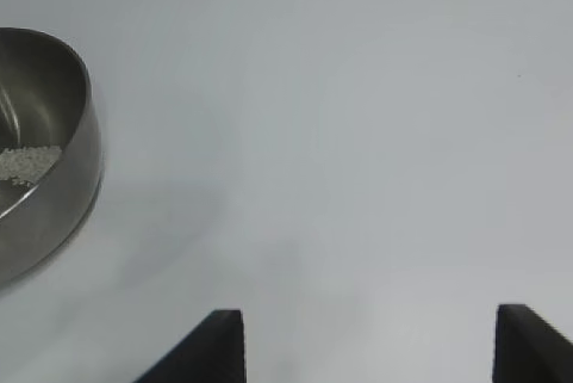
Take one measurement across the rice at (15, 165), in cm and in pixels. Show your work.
Actual size ≈ 2.6 cm
Endpoints: (14, 149), (18, 184)
Size in pixels = √((18 − 14)² + (184 − 149)²) = 35 px
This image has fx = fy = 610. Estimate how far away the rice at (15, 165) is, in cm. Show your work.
Depth = focal length × actual size ÷ size in pixels = 610 × 2.6 ÷ 35 = 45.3 cm
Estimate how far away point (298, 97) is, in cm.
45.7
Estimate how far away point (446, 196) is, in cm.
38.9
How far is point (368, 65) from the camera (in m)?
0.48
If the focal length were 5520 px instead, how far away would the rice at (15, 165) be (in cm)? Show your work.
Depth = focal length × actual size ÷ size in pixels = 5520 × 2.6 ÷ 35 = 410.1 cm
